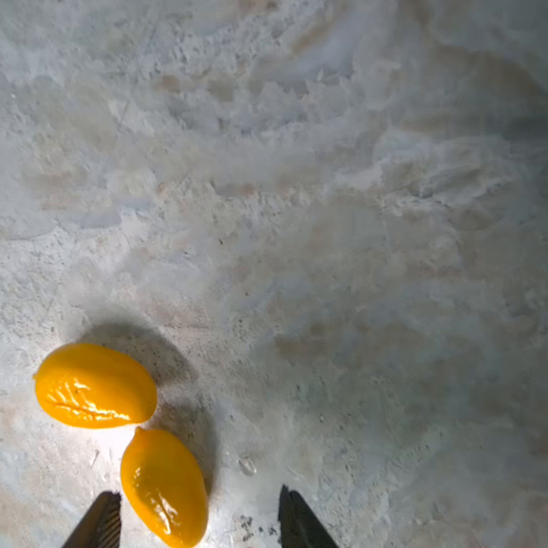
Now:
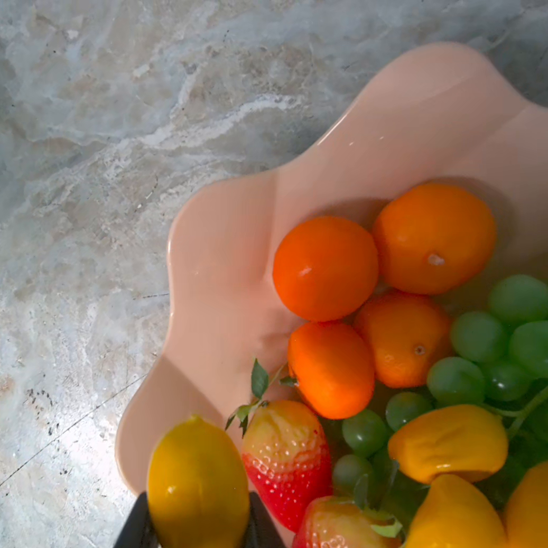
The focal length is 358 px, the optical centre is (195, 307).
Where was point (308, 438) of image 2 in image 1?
out of view
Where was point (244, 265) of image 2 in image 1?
out of view
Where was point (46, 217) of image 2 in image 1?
[407, 222]
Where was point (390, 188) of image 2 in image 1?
out of view
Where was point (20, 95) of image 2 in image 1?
out of view
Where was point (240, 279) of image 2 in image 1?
out of view
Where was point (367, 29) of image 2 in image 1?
out of view
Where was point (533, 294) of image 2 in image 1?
out of view
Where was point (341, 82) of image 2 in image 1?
out of view
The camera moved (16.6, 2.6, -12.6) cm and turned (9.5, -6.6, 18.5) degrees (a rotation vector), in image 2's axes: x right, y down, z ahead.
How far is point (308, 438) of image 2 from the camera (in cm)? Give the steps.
Match in image 1: out of view, so can't triangulate
Estimated depth ~ 15.2 cm
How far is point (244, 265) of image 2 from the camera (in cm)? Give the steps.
Match in image 1: out of view, so can't triangulate
Estimated depth ~ 16.3 cm
